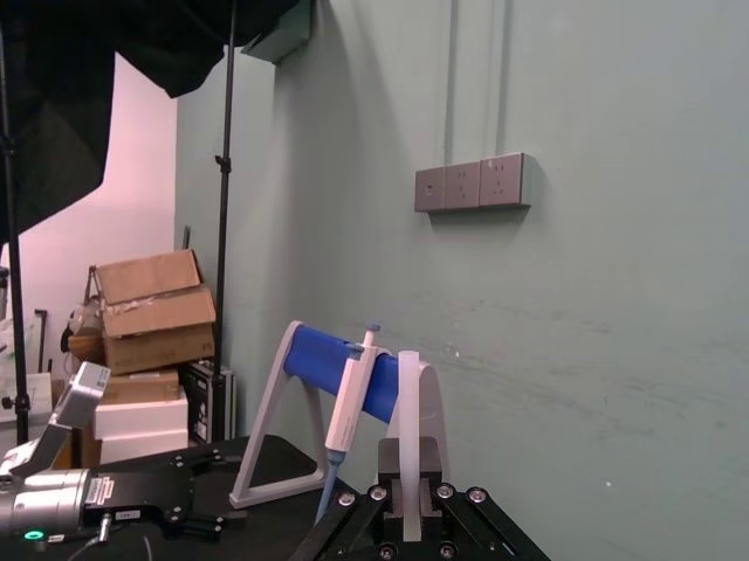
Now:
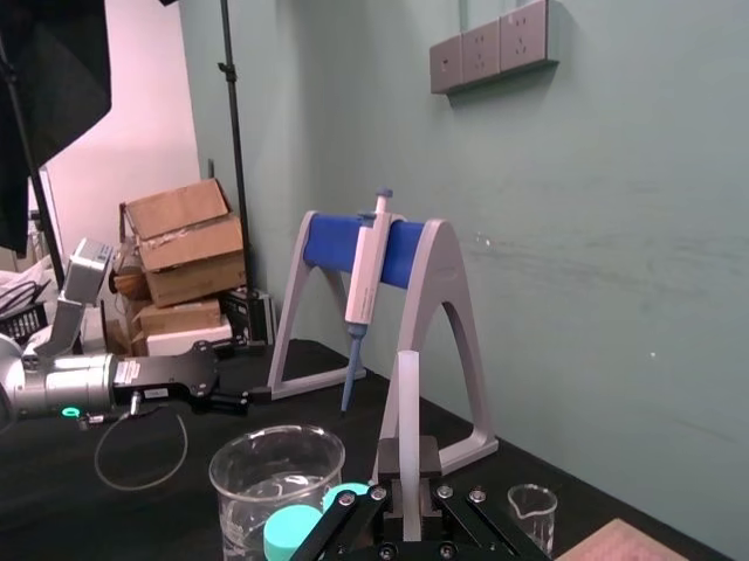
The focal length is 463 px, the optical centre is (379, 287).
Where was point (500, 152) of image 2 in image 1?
[474, 274]
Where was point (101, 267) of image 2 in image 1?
[99, 393]
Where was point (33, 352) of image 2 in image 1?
[8, 472]
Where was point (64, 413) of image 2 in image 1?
[27, 536]
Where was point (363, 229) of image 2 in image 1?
[350, 361]
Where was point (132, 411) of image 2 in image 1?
[102, 538]
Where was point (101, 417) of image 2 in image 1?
[61, 536]
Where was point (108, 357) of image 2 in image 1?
[83, 474]
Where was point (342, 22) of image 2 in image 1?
[335, 131]
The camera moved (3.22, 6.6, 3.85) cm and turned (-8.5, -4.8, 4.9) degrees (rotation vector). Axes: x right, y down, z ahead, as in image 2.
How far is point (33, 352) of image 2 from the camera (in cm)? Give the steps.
In image 1: (8, 472)
Lens distortion: small
Without the rotation = (8, 472) rotated by (8.5, 4.8, -4.9) degrees = (96, 414)
Disparity in x = 96 − 33 = 63 px
Pixels from centre = 96 − 379 = -283 px
Depth = (focal length × move right − pixels from centre × move ahead) / disparity = (463 × 3.22 − (-283) × 3.85) / 63 = (1490.86 − (-1089.55)) / 63 = 2580.41 / 63 = 41.0 cm
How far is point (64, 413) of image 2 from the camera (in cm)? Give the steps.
In image 1: (27, 536)
Lens distortion: small
Without the rotation = (27, 536) rotated by (8.5, 4.8, -4.9) degrees = (122, 467)
Disparity in x = 122 − 64 = 58 px
Pixels from centre = 122 − 379 = -257 px
Depth = (focal length × move right − pixels from centre × move ahead) / disparity = (463 × 3.22 − (-257) × 3.85) / 58 = (1490.86 − (-989.45)) / 58 = 2480.31 / 58 = 42.8 cm
